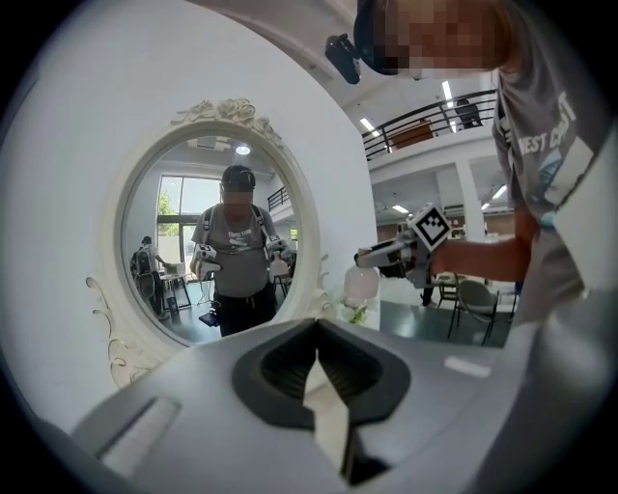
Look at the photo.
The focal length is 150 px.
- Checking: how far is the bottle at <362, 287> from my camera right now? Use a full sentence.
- The range from the camera to the bottle at <362, 287> is 12.2 inches.
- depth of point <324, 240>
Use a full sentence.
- From the look of it, point <324, 240> is 20.7 inches from the camera.
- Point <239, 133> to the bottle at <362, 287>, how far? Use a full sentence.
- distance from point <239, 133> to the bottle at <362, 287> is roughly 19.8 inches
